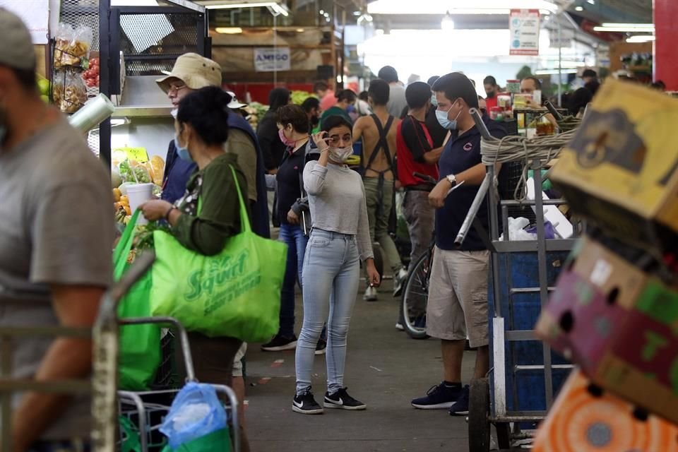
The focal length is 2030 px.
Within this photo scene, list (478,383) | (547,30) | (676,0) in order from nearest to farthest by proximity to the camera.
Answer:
(478,383)
(676,0)
(547,30)

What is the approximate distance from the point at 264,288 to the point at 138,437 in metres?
0.82

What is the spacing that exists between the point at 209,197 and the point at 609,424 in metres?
2.50

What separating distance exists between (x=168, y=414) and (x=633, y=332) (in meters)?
2.67

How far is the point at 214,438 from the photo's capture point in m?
7.06

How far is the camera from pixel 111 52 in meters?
12.7

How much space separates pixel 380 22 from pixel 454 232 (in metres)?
55.2

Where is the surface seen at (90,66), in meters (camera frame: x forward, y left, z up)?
(12.58, 1.54, 0.99)

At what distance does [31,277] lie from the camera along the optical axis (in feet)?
15.8

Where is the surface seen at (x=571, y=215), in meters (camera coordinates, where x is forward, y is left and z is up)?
(12.62, -1.45, 0.06)

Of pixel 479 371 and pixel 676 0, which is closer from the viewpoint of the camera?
pixel 479 371

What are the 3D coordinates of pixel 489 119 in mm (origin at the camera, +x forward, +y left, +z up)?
(13072, -966, 684)

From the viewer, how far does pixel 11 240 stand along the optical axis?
484cm

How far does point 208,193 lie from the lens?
27.4 ft

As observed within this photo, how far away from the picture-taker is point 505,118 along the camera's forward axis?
21.1 metres

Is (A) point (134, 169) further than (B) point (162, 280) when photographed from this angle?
Yes

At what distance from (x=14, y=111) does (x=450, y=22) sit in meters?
39.2

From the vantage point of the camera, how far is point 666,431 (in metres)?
6.34

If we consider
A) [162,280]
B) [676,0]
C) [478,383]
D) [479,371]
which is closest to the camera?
[162,280]

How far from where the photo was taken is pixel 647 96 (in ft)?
17.3

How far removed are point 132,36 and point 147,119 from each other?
65 cm

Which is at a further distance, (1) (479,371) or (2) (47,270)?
(1) (479,371)

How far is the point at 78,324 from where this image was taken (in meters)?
4.78
